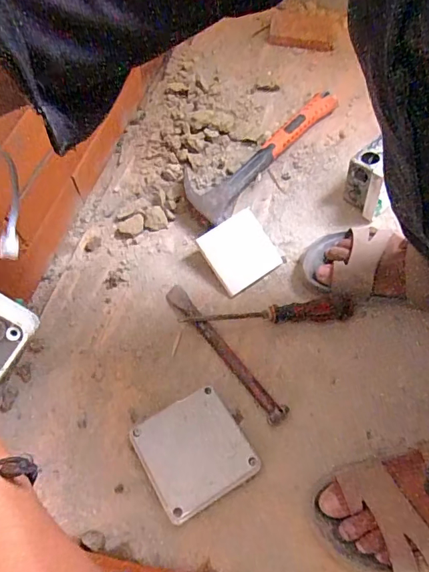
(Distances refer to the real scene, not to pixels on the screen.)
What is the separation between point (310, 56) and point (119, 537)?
78.4 centimetres

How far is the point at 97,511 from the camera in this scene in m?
0.45

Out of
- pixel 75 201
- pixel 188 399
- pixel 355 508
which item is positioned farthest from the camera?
pixel 75 201

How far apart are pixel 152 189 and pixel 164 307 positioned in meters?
0.18

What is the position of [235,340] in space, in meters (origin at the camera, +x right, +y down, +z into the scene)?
(0.026, 0.066, 0.527)

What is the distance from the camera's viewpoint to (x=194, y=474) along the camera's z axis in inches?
17.48

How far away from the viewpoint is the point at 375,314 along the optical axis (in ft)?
1.80

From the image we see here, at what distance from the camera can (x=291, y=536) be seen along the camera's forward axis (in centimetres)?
44.7

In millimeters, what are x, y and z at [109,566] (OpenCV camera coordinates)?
(-101, 270, 418)

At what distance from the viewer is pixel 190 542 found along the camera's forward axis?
442 millimetres

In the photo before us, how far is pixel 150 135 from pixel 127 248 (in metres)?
0.20

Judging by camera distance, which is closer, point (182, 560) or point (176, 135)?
point (182, 560)

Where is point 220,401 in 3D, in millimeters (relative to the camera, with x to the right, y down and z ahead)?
(6, 130, 485)

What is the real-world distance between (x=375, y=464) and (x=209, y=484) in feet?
0.59

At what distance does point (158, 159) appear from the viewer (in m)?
0.64

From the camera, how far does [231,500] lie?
1.517 ft

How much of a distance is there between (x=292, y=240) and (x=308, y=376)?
0.623ft

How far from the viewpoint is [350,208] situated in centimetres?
62.6

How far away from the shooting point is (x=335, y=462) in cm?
47.9

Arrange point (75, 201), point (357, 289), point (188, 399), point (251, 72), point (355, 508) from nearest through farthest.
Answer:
point (355, 508)
point (188, 399)
point (357, 289)
point (75, 201)
point (251, 72)

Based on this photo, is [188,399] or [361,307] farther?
[361,307]

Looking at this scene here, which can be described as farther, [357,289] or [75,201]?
[75,201]

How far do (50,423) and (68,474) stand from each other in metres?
0.06
